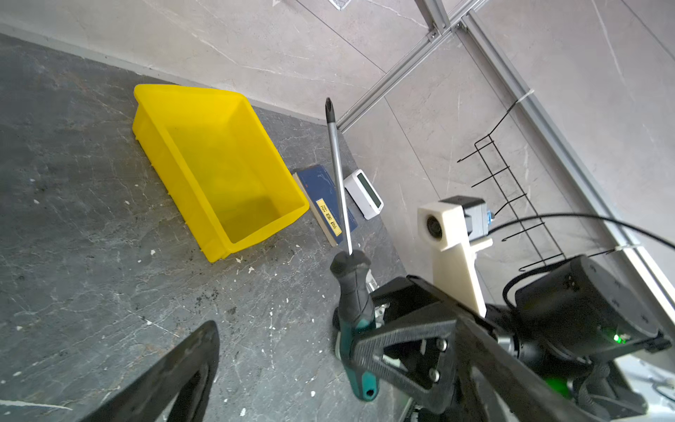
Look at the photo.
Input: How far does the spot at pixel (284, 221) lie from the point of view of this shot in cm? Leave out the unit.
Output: 38.3
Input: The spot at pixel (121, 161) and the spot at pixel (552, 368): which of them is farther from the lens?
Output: spot at pixel (121, 161)
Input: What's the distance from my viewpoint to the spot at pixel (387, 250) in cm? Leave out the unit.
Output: 72.7
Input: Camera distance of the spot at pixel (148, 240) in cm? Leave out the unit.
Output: 30.4
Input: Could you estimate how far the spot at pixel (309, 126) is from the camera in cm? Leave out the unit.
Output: 72.4
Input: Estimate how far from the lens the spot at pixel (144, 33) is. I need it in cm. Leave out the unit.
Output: 39.8
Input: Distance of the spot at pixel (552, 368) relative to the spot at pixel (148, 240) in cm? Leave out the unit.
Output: 45.0
